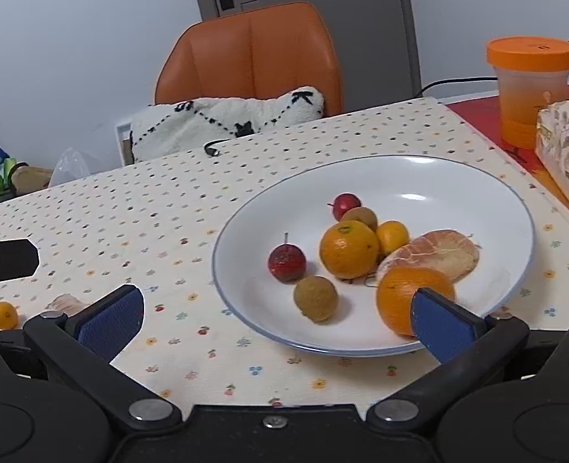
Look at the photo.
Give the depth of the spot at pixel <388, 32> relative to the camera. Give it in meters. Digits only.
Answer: 1.616
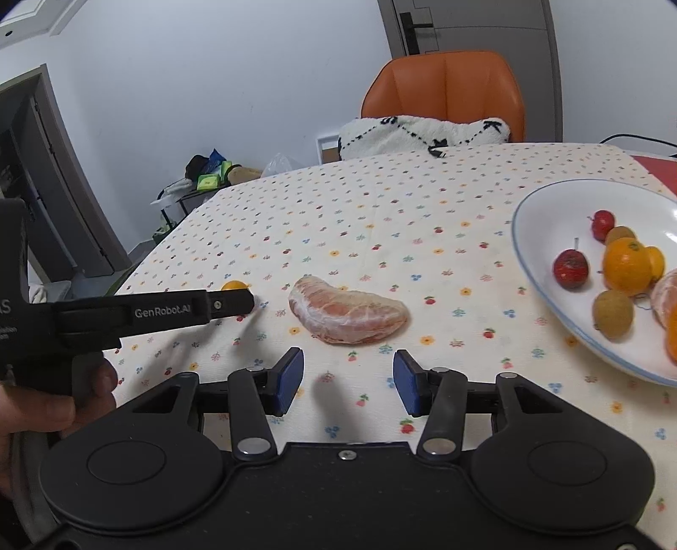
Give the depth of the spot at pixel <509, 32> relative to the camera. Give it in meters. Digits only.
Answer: 1.038
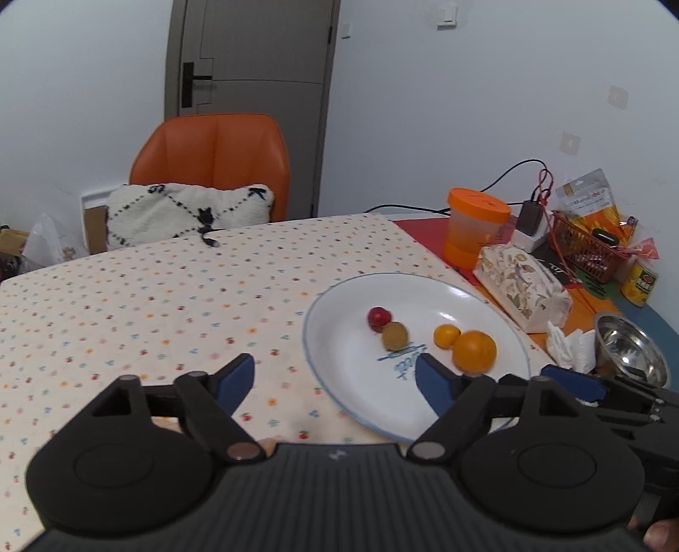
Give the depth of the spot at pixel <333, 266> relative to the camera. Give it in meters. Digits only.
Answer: 0.421
